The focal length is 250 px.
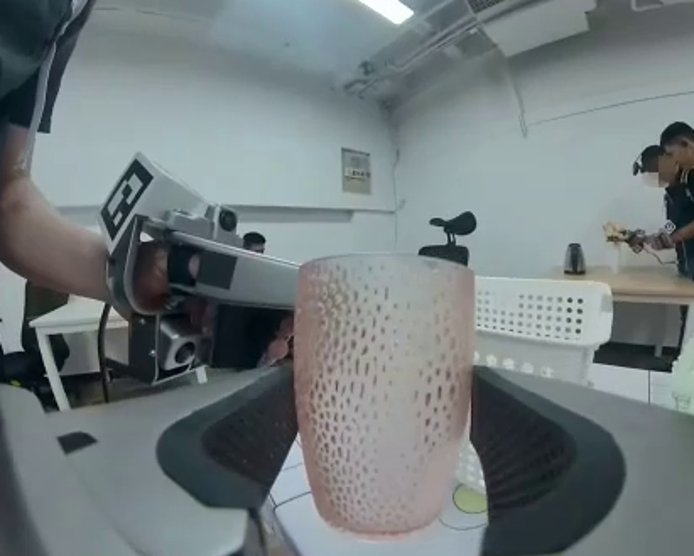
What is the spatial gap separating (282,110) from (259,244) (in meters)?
1.55

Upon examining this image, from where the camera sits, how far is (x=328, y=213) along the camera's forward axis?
3.01 metres

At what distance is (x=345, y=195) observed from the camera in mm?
3052

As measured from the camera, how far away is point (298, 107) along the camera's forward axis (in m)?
2.56

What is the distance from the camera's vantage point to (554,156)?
5.559 feet

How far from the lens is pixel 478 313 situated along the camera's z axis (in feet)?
1.44

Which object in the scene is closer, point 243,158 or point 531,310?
point 531,310

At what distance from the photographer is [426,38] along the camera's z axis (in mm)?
1889

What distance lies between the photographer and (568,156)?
159.2 centimetres

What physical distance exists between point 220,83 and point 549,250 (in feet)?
11.98

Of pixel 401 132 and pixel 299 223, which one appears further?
pixel 401 132

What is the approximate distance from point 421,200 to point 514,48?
2.06 meters

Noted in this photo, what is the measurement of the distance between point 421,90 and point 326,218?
2.15 m

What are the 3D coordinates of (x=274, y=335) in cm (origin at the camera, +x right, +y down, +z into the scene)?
(-5.2, 4.1, 18.0)

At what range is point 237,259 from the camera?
5.49 inches

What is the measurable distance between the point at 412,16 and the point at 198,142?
2290 millimetres

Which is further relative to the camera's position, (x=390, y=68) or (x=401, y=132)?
(x=401, y=132)

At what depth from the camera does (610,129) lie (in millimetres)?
1220

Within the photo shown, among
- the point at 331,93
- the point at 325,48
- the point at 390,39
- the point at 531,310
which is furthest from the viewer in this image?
the point at 331,93

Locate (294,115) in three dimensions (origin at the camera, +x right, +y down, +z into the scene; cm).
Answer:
(-64.4, -181.7, 255.6)

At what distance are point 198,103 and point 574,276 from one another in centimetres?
352.8

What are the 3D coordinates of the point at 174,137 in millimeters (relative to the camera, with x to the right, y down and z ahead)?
(-1622, -1221, 1941)

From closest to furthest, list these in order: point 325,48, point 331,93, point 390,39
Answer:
point 390,39
point 325,48
point 331,93
